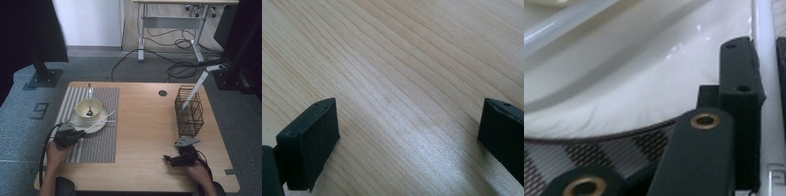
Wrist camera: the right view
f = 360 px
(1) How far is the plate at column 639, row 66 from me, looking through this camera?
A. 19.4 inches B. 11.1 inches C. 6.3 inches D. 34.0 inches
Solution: C
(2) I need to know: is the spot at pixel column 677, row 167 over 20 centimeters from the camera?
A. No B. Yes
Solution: A
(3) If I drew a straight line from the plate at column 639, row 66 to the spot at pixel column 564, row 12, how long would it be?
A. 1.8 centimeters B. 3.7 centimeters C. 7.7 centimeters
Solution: B
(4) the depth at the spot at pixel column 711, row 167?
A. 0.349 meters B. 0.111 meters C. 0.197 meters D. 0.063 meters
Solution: D
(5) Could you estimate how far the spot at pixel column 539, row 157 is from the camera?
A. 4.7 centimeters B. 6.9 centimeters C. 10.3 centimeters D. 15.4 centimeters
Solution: D
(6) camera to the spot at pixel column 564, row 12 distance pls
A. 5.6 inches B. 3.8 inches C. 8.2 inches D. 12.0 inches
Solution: A
